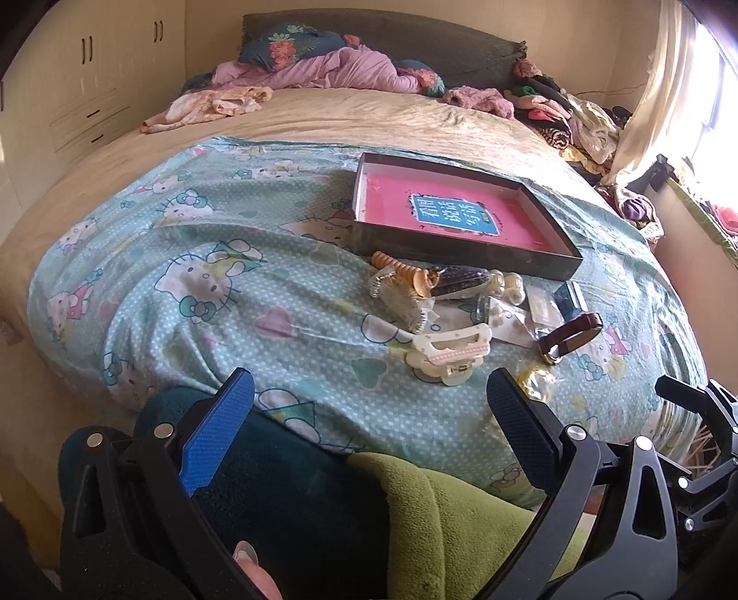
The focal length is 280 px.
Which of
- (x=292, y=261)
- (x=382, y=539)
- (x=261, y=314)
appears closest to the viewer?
(x=382, y=539)

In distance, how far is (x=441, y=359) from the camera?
0.703 ft

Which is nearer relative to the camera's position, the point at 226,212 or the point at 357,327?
the point at 357,327

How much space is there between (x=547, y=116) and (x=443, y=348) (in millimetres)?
1847

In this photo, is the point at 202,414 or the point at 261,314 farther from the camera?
the point at 261,314

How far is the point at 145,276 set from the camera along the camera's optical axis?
24.7 centimetres

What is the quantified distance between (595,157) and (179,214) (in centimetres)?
207.5

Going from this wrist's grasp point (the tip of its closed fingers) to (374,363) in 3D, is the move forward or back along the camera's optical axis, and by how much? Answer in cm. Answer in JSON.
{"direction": "forward", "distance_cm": 10.0}

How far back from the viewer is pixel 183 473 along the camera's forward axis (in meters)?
0.052

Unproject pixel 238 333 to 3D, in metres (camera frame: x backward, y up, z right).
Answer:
(-0.233, -0.035, -0.116)

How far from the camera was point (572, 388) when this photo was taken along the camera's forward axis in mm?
226

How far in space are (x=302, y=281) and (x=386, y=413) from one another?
14.3cm

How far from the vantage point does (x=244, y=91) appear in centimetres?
86.2

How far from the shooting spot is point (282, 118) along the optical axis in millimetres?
687

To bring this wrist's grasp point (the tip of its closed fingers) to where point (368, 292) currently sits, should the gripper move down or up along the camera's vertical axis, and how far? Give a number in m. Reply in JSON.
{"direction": "up", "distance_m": 0.036}

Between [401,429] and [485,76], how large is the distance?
7.457 feet

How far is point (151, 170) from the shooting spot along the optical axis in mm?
411

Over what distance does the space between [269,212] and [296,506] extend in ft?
1.095

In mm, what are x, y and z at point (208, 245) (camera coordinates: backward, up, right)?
(-285, 56, -183)

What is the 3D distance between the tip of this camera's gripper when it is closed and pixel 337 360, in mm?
104

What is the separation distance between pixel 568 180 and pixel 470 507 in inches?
37.33

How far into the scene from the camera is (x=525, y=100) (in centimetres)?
129.4

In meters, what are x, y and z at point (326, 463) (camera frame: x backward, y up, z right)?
(-0.170, -0.116, -0.029)

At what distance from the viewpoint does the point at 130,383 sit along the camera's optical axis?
19.9cm

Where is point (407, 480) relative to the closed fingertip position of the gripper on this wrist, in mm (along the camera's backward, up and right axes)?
(-16, -79, 25)

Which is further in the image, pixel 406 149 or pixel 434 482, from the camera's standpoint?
pixel 406 149

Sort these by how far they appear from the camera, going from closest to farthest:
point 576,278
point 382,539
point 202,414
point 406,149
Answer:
point 202,414 → point 382,539 → point 576,278 → point 406,149
